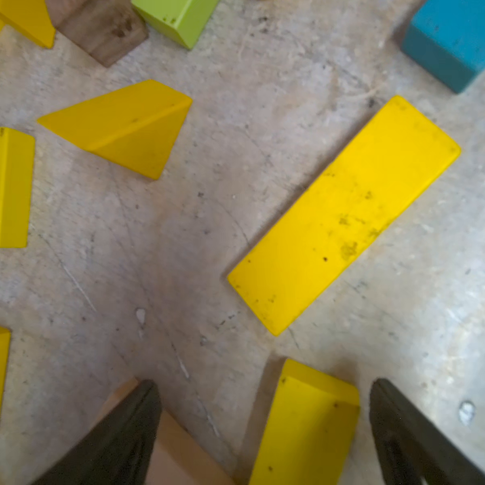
Operator: sideways + vertical offset from gripper axis to the short yellow wooden block
Robot: 17 mm right and 12 mm down
Operator: Where does the pale bare-wood plank sit laterally compared with the fingertips?
Robot: 39 mm left
Operator: Give the along-axis distance from the fingertip plane to the pale bare-wood plank.
Robot: ~5 mm
Operator: which way in the cam pic up or down so the jaws face the pale bare-wood plank
Robot: down
